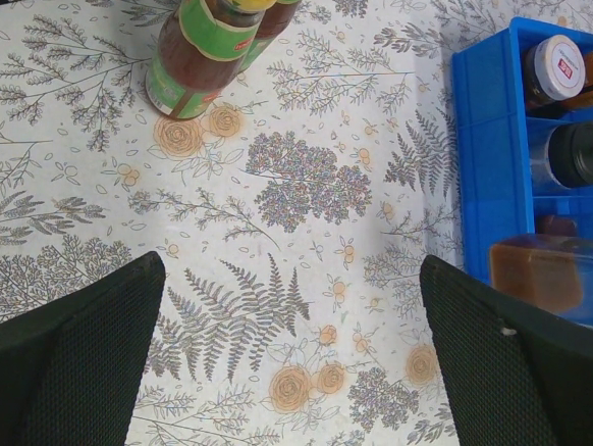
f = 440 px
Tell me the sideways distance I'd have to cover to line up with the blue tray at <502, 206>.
Probably 20.1 centimeters to the right.
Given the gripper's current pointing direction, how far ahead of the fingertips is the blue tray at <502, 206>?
That'd be 19.4 centimeters.
